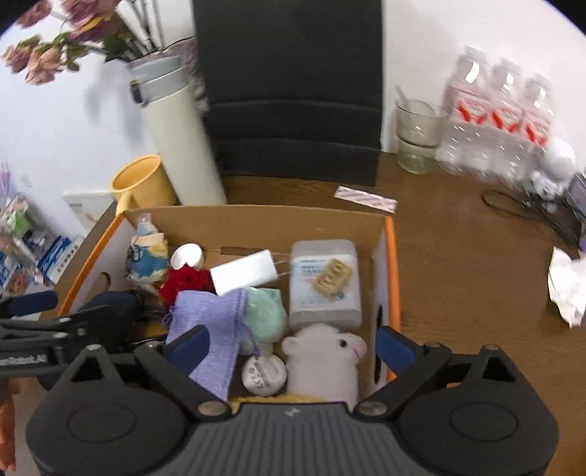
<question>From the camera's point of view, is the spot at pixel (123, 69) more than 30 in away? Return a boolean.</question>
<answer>False</answer>
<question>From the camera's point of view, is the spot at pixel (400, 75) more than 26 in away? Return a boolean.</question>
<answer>False</answer>
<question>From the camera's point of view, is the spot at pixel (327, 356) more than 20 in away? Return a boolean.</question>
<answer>False</answer>
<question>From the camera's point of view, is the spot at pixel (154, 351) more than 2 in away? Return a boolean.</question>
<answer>True</answer>
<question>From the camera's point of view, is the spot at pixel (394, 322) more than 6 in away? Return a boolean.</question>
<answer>True</answer>
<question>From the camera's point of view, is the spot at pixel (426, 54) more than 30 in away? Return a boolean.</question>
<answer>False</answer>
